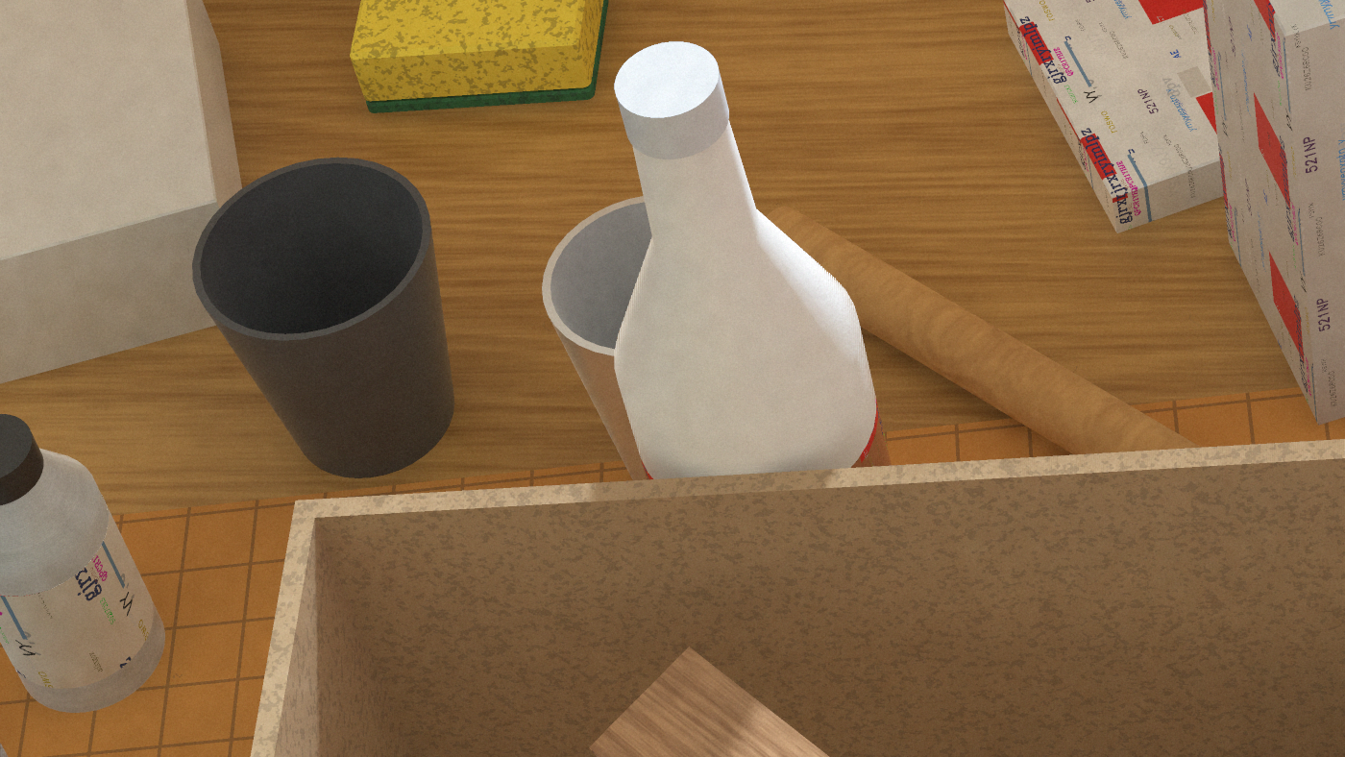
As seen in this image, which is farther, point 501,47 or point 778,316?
point 501,47

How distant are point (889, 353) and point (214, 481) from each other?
0.839ft

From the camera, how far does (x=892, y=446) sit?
134.6cm

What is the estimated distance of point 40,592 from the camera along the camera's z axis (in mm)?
1284

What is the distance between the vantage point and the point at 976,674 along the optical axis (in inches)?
46.71

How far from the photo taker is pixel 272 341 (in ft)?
4.292

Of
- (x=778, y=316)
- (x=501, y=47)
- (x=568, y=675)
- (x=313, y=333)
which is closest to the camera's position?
(x=778, y=316)

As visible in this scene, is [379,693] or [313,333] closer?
[379,693]

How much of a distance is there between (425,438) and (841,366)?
0.961 ft

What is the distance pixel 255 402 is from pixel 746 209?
38.1cm

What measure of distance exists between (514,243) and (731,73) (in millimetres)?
116

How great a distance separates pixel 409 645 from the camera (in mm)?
1197

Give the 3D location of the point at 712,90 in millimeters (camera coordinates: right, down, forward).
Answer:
(11, -81, 1049)

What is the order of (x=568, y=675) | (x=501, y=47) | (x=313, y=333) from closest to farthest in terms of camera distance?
(x=568, y=675) → (x=313, y=333) → (x=501, y=47)

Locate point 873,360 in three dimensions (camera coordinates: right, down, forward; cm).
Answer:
(7.4, -0.7, 137.5)

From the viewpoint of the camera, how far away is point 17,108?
1452 mm

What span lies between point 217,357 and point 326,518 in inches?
11.83

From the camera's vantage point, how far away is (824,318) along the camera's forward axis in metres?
1.119

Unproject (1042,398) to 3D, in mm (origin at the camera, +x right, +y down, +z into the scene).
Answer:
(130, 7, 1317)

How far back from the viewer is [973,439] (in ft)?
4.401

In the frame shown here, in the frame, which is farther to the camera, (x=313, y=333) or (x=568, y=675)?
(x=313, y=333)

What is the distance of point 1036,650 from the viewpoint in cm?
117.4

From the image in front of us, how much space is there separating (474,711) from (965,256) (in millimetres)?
292
